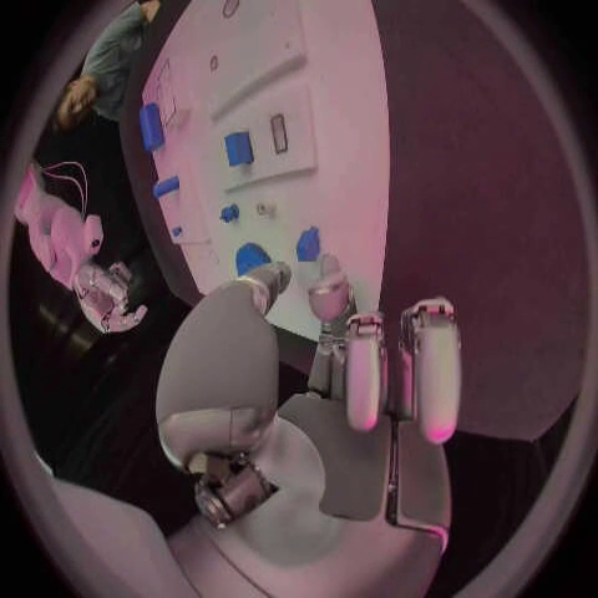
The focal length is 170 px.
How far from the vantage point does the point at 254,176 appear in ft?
0.454

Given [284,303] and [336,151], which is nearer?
[336,151]

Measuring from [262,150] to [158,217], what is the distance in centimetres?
39.3

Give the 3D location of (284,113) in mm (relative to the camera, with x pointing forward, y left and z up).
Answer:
(99, 13, 113)

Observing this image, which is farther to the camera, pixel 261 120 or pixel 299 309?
pixel 299 309

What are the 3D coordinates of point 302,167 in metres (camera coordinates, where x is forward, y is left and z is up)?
(0.116, 0.000, 0.082)

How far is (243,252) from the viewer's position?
0.193 metres

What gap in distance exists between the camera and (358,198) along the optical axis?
4.52 inches

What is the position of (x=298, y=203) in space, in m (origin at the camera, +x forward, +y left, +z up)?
(0.141, 0.003, 0.068)

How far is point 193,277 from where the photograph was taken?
1.163 feet

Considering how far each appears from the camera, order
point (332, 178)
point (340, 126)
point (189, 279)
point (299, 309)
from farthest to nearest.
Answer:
1. point (189, 279)
2. point (299, 309)
3. point (332, 178)
4. point (340, 126)

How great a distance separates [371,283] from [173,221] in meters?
0.348

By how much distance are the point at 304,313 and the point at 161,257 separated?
22.18 inches

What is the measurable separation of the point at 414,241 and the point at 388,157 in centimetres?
5.4

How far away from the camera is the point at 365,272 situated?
141 mm

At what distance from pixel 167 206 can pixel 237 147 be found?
248 mm

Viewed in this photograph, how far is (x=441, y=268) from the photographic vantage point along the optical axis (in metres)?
0.108

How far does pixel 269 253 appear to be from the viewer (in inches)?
7.50

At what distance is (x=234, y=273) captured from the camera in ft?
0.826

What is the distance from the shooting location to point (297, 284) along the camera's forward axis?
19.3 cm

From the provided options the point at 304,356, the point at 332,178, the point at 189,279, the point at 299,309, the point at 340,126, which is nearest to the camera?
the point at 340,126

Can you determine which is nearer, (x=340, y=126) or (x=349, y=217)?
(x=340, y=126)

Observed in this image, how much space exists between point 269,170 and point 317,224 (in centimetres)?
5.7
